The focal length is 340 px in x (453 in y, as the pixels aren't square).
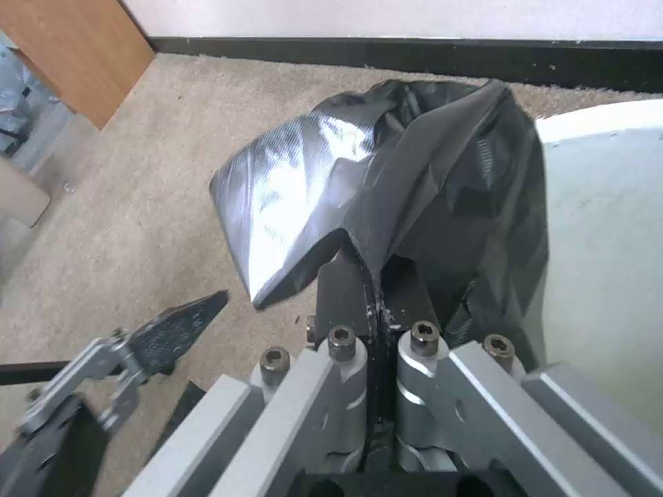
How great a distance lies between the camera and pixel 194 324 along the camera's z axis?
212 millimetres

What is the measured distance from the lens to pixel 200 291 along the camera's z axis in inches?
25.84

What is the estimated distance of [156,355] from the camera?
0.207 meters
